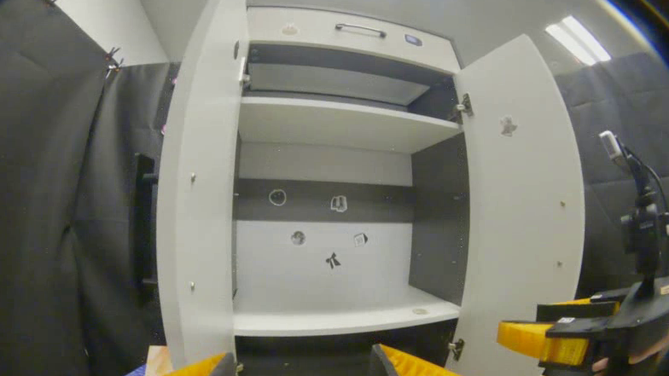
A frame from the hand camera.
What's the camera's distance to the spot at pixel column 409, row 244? 73.4cm
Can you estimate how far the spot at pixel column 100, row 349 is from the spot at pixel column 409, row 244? 136.8cm
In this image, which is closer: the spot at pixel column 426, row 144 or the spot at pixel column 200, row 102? the spot at pixel column 200, row 102
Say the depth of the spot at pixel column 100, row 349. 64.1cm
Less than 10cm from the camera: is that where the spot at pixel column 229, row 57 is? no
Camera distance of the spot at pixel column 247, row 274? 61.3cm
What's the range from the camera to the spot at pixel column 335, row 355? 56.5cm
